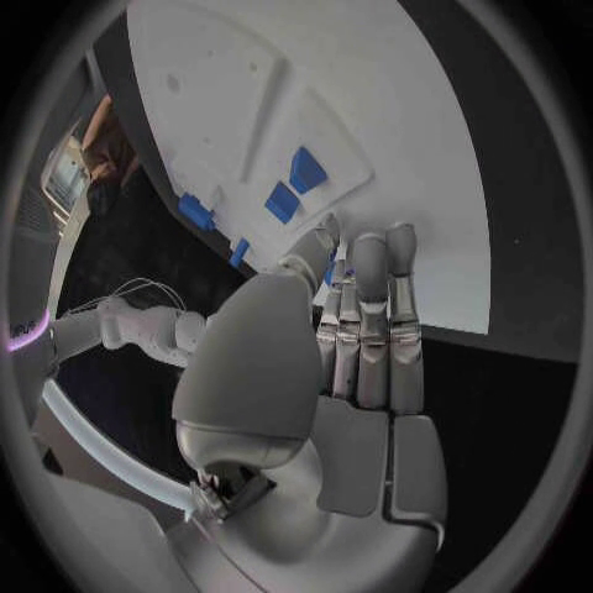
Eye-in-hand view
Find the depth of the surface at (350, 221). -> 11.8 cm.
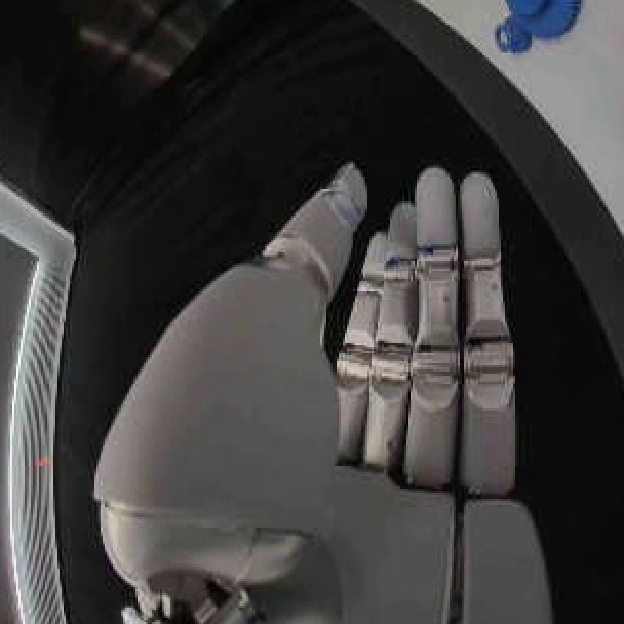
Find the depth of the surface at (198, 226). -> 92.1 cm.
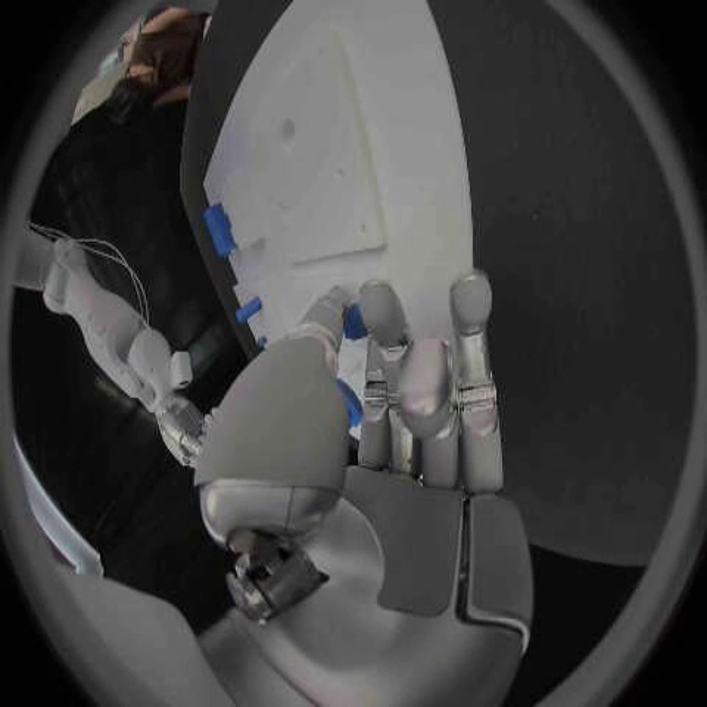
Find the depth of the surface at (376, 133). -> 8.4 cm.
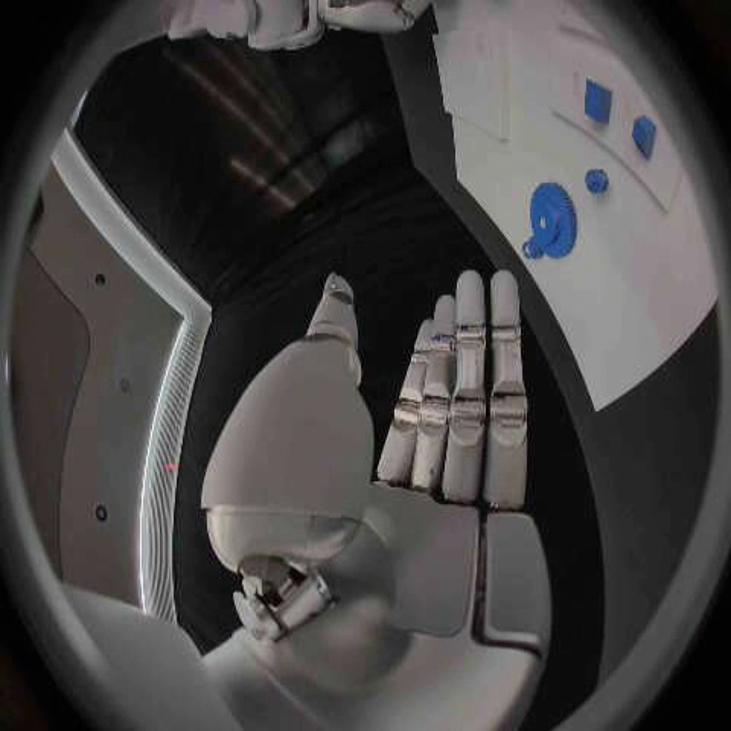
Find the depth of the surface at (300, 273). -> 114.1 cm.
